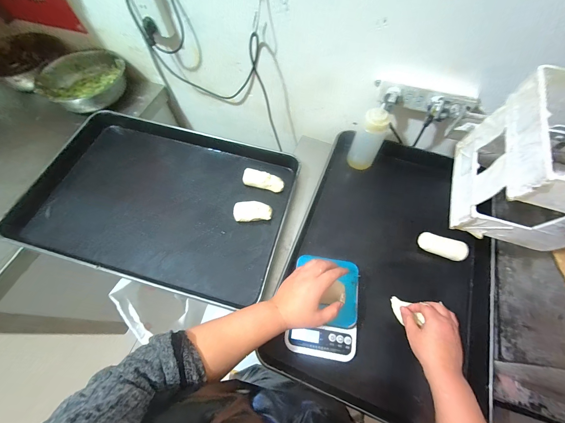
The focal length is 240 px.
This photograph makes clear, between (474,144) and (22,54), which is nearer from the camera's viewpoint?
(474,144)

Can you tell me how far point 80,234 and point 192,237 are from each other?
253 mm

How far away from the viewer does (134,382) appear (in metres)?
0.257

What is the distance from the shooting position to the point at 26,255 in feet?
1.832

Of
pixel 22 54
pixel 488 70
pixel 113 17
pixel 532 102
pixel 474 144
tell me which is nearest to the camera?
pixel 532 102

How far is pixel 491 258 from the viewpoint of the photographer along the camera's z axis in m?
0.508

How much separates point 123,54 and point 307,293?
2.956ft

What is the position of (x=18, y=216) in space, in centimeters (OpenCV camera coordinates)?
(-60.2, 1.1, 55.1)

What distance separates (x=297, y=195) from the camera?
0.661m

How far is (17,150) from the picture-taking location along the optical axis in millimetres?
729

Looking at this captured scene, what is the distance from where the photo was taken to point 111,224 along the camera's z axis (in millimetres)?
580

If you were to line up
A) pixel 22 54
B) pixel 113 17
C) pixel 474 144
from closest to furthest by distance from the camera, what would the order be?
pixel 474 144
pixel 113 17
pixel 22 54

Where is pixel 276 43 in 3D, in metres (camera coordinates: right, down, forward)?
(-0.014, -0.403, 0.578)

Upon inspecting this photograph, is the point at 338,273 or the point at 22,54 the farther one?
the point at 22,54

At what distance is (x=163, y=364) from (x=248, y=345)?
107mm

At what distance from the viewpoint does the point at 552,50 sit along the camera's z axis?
41.4 cm

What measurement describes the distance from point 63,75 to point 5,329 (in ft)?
2.442

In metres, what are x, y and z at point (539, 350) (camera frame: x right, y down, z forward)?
(0.389, 0.211, 0.366)

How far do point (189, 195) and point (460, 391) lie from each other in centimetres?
64.1

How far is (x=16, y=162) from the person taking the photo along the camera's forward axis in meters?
0.712

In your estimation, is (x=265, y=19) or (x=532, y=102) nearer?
(x=532, y=102)

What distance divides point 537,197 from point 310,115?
0.570 m

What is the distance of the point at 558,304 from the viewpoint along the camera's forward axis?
36.1 cm
